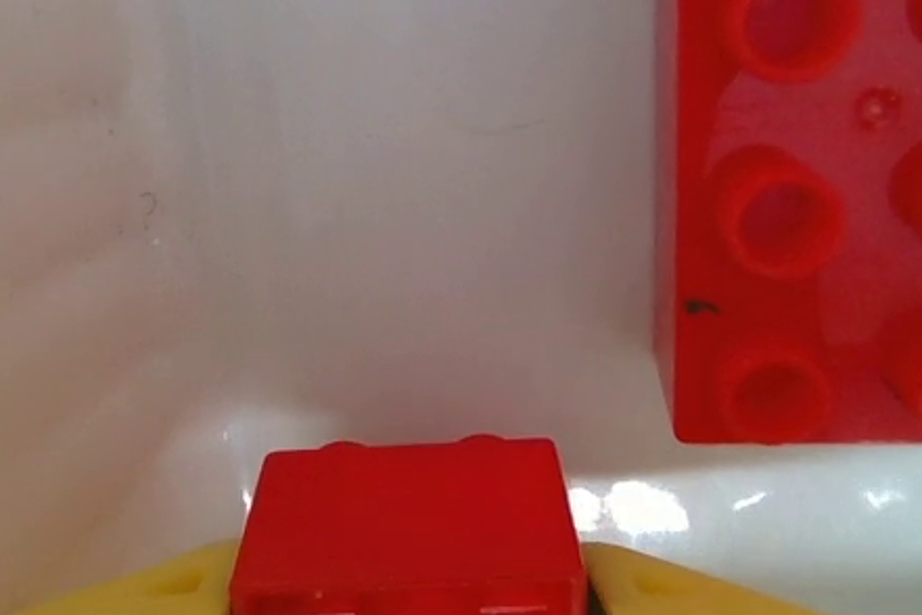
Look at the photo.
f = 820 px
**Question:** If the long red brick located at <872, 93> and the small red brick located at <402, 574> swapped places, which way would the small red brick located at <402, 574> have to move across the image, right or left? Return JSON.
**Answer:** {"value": "right"}

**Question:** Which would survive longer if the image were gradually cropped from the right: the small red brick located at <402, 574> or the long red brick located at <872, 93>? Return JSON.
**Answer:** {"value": "the small red brick"}

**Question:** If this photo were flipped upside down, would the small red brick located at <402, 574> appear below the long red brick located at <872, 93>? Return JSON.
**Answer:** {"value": "no"}

